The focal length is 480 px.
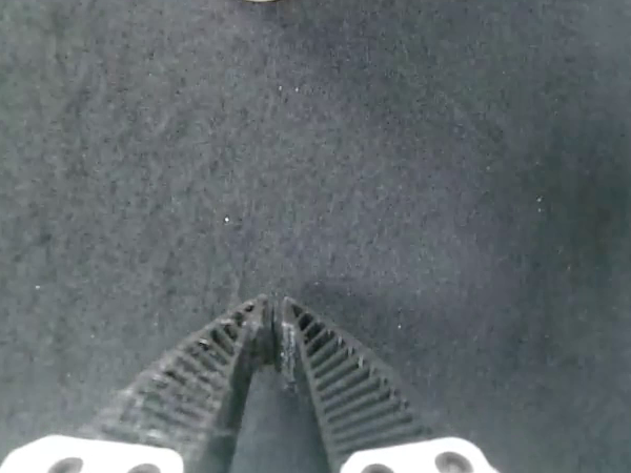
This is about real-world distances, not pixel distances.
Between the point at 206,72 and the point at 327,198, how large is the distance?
53 millimetres

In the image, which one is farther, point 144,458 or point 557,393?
point 557,393

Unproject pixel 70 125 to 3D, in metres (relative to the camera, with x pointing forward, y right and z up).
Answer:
(0.137, -0.071, 0.032)

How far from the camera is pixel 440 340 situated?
143 mm

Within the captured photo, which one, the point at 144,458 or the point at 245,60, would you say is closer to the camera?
the point at 144,458

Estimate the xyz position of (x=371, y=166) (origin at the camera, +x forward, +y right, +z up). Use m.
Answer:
(0.146, 0.017, 0.021)

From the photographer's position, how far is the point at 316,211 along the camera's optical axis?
143mm

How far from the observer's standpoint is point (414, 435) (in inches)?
3.40

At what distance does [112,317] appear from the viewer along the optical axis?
0.13 metres

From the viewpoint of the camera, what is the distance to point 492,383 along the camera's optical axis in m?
0.14

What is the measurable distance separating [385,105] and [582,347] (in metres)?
0.10

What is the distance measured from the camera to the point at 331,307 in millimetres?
143

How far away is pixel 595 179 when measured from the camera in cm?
15.1

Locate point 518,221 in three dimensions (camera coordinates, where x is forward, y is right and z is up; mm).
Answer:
(150, 63, 5)

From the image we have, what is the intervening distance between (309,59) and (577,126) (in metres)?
0.09

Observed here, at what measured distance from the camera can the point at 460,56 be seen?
14.9 centimetres

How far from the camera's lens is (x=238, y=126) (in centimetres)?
14.2

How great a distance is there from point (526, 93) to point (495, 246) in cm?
4.9

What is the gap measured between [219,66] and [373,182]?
0.06 m

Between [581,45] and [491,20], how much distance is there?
1.17 inches

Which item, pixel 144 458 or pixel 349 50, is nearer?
pixel 144 458
